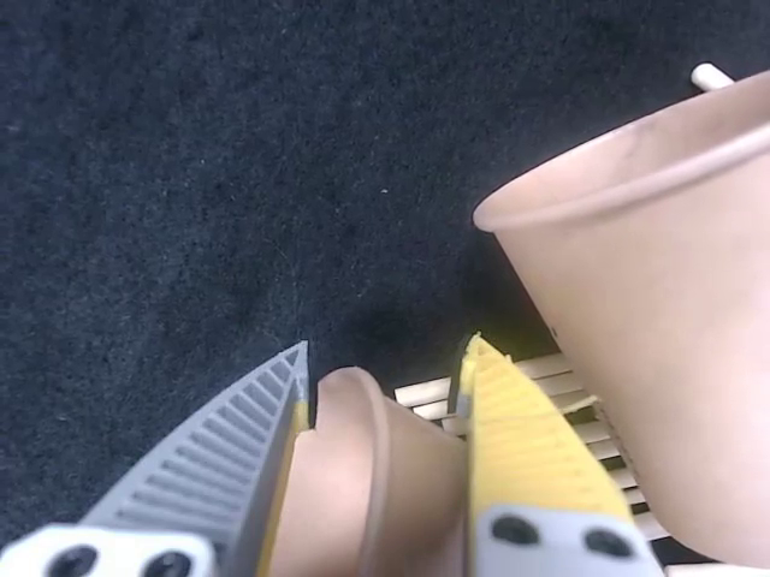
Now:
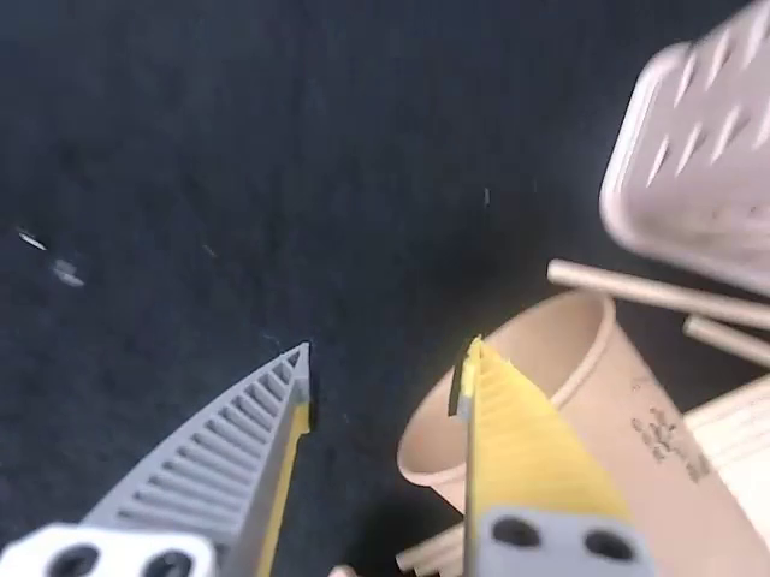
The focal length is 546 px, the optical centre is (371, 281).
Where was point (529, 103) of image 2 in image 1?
out of view
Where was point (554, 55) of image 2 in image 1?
out of view
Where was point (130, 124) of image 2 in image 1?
out of view
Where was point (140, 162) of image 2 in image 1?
out of view
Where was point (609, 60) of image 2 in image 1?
out of view
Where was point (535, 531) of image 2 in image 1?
on the gripper
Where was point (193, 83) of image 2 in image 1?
out of view
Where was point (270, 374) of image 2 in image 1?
on the gripper
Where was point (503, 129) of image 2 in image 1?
out of view
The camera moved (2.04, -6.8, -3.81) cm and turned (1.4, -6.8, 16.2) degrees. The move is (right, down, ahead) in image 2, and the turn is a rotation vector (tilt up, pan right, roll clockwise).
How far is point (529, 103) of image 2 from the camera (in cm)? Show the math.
In image 1: out of view, so can't triangulate
Estimated depth ≈ 18.2 cm
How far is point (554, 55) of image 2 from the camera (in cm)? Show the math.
In image 1: out of view, so can't triangulate
Estimated depth ≈ 18.0 cm
